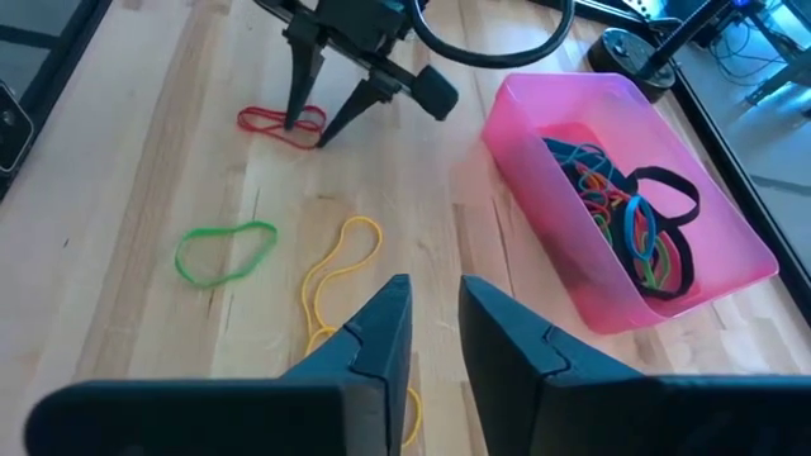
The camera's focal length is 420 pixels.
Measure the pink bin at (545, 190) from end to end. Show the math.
True span: about 26.2 cm
Edge pixels: (557, 74), (691, 309)
Span in the image = sqrt((691 - 557)^2 + (309 - 74)^2) = 271 px
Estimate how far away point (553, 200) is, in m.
0.36
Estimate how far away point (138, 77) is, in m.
0.34
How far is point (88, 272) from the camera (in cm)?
25.5
